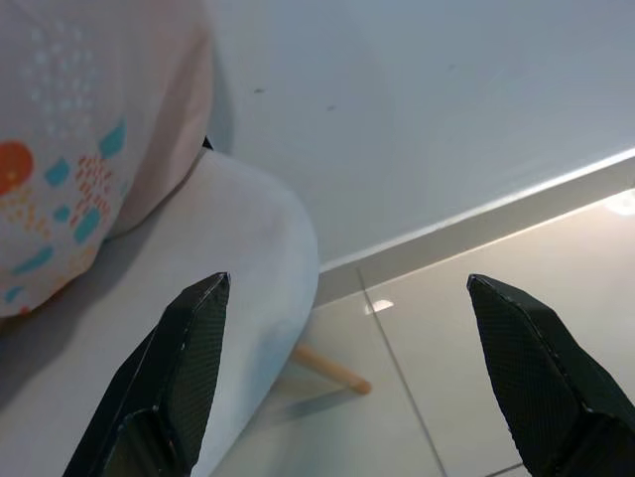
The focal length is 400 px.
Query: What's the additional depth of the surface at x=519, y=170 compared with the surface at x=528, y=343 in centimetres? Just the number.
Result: 74.7
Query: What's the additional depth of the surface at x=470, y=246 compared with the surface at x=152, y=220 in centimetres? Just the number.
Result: 47.7
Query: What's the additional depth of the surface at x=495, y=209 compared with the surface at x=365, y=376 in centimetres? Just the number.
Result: 11.1
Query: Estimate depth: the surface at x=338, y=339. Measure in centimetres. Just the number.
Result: 80.5
